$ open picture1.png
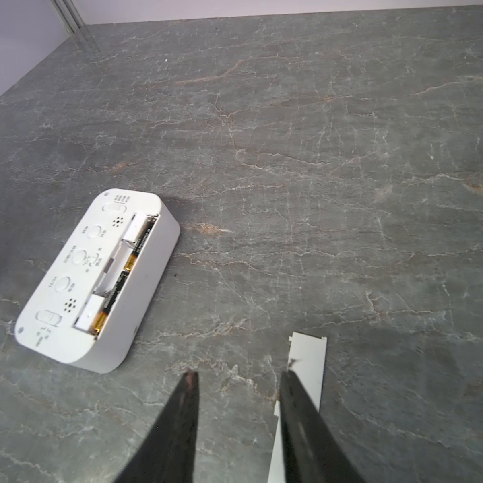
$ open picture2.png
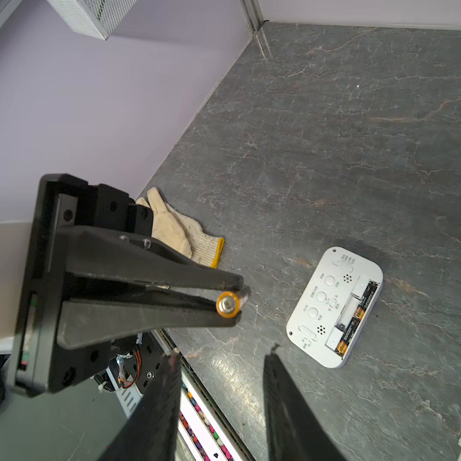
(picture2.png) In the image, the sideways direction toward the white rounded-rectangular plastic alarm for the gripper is right.
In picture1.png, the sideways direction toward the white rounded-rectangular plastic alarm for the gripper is left.
